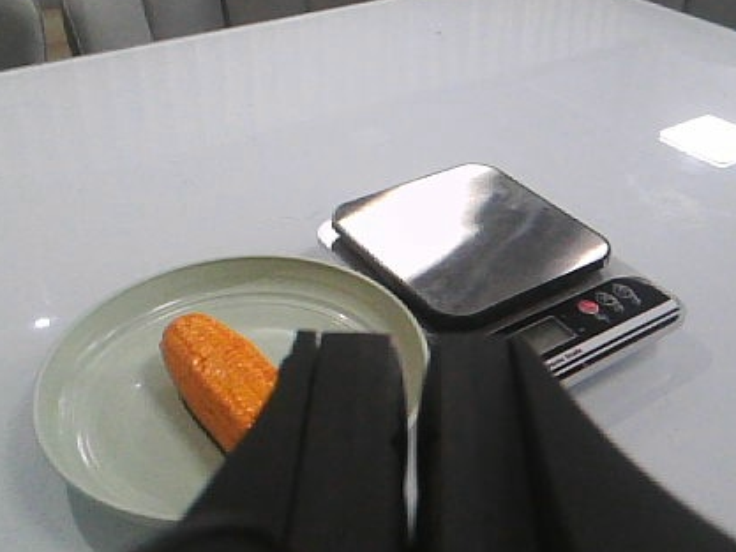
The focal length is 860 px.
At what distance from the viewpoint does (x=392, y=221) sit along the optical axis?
551 millimetres

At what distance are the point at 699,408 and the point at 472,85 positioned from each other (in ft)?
1.48

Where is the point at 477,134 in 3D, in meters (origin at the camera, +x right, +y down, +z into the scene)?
(0.095, -0.123, 0.743)

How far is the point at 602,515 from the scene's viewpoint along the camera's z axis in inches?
2.90

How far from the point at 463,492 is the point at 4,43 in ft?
3.55

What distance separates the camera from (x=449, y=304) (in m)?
0.48

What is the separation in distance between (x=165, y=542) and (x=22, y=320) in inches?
19.69

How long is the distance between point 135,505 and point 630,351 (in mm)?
266

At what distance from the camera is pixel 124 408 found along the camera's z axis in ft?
1.50

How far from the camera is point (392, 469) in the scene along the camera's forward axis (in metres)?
0.09

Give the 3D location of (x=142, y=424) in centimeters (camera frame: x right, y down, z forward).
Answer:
(-11.2, 7.3, 44.8)

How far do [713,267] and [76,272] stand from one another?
0.42 meters

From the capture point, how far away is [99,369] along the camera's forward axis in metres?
0.47

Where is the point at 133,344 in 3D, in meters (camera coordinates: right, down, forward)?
(-0.129, 0.037, 0.493)

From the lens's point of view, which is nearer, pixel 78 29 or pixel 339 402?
pixel 339 402

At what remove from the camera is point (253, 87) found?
0.83 m

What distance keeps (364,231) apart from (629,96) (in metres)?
0.40

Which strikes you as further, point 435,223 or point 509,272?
point 435,223

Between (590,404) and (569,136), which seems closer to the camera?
(590,404)

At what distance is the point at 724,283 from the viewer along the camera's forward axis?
0.56 m

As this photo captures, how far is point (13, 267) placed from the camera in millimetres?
583

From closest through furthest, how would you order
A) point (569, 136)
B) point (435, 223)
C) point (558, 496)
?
point (558, 496) < point (435, 223) < point (569, 136)

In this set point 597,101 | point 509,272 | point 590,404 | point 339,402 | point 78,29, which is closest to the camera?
point 339,402
